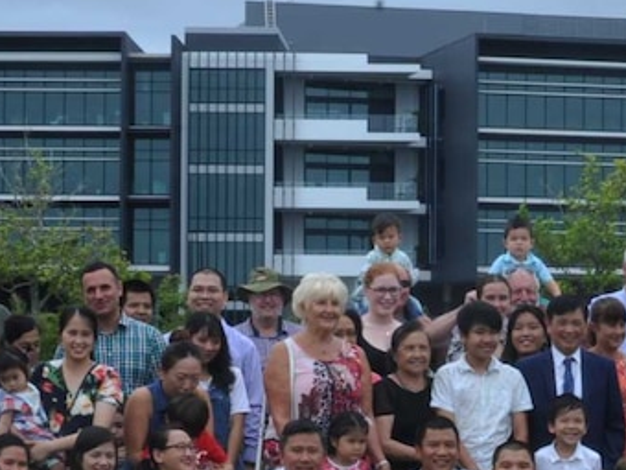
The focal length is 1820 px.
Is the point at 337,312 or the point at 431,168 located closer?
the point at 337,312

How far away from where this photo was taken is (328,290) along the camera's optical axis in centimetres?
1075

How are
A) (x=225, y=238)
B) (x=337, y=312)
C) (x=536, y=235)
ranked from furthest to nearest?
(x=225, y=238), (x=536, y=235), (x=337, y=312)

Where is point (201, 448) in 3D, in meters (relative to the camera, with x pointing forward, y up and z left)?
(10.70, -1.25, 0.65)

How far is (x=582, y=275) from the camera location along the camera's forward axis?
59647 mm

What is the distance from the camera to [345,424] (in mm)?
10499

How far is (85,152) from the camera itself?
77.7 metres

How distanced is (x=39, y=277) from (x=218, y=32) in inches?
784

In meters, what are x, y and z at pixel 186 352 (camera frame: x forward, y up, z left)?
(10.78, -0.69, 0.74)

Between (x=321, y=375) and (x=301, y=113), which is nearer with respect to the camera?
(x=321, y=375)

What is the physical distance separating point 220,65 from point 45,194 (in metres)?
13.2

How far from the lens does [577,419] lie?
10.5 metres

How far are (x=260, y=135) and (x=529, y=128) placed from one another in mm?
11013

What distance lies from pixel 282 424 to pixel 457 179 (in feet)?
213

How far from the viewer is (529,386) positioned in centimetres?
1107

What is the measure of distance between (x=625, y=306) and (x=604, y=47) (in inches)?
2577

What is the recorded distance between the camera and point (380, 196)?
75.4m

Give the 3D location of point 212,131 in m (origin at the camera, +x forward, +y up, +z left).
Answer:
(75.14, 4.17, 4.04)

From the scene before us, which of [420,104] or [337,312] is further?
[420,104]

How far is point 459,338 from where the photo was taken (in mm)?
11775

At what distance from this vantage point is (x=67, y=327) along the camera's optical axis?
10.9m

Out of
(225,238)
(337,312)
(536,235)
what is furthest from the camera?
(225,238)

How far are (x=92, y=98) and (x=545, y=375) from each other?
223 ft
